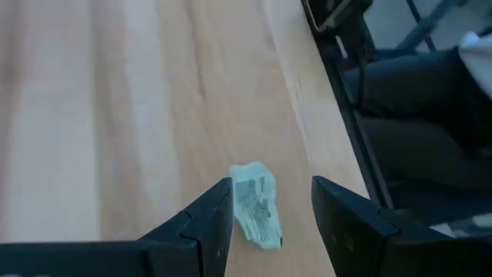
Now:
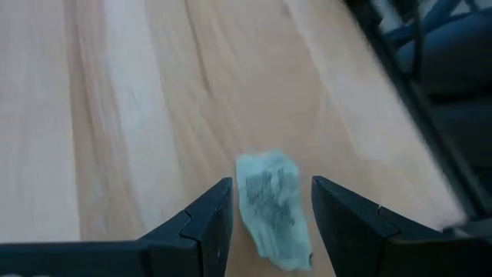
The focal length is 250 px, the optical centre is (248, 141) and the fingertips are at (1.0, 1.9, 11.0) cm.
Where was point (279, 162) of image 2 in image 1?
[261, 171]
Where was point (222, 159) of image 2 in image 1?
[214, 160]
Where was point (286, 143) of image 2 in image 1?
[261, 151]
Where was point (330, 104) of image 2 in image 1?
[295, 121]
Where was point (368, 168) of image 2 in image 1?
[317, 171]
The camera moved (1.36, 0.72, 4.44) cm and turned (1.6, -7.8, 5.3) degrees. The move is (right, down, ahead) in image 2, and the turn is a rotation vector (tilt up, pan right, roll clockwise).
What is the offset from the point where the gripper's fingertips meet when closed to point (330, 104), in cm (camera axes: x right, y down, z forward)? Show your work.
Match in image 1: (295, 121)
Lens distortion: small
Without the rotation = (295, 121) rotated by (-1.6, 7.8, -5.3) degrees = (329, 121)
Parallax in y = 121 − 104 = 17 px
Pixels from centre = 121 − 141 = -20 px
Depth = (focal length × move down − pixels from centre × move ahead) ÷ parallax = (250 × 0.72 − (-20) × 4.44) ÷ 17 = (180 − (-88.8)) ÷ 17 = 268.8 ÷ 17 = 15.8 cm
Right of the camera = (x − centre x) × depth ÷ focal length = (330 − 248) × 15.8 ÷ 250 = 5.2 cm
Down from the camera = (y − centre y) × depth ÷ focal length = (104 − 141) × 15.8 ÷ 250 = -2.3 cm
Offset = (right, down, depth) − fingertips = (5.2, -2.3, 15.8) − (1.0, 1.9, 11.0) = (4.2, -4.2, 4.8) cm
Is that point where the fingertips would close? no
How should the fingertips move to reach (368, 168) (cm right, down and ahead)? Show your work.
Match in image 1: (317, 171)
Lens distortion: small
Without the rotation = (317, 171) rotated by (-1.6, 7.8, -5.3) degrees = (359, 171)
Parallax in x = 359 − 368 = -9 px, too small to triangulate
Depth ≈ 14.1 cm
Right of the camera = (x − centre x) × depth ÷ focal length = (368 − 248) × 14.1 ÷ 250 = 6.8 cm
Down from the camera = (y − centre y) × depth ÷ focal length = (168 − 141) × 14.1 ÷ 250 = 1.5 cm
Offset = (right, down, depth) − fingertips = (6.8, 1.5, 14.1) − (1.0, 1.9, 11.0) = (5.8, -0.4, 3.1) cm
Is that point where the fingertips would close? no
